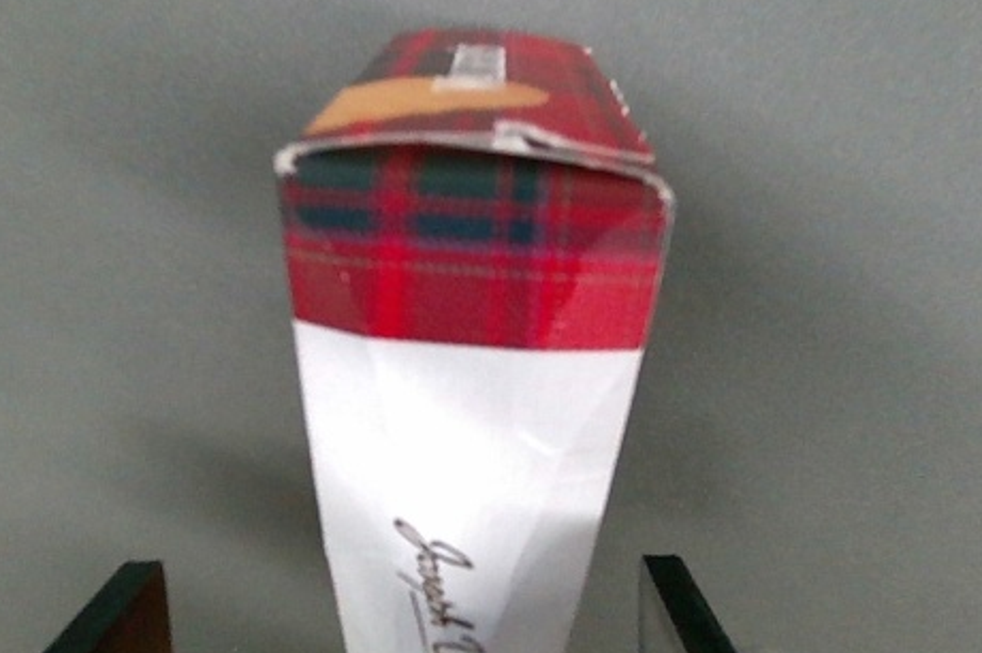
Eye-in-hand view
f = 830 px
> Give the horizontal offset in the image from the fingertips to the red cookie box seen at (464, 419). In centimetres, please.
right by 1.2
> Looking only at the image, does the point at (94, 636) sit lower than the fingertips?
yes
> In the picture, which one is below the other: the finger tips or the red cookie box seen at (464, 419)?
the finger tips
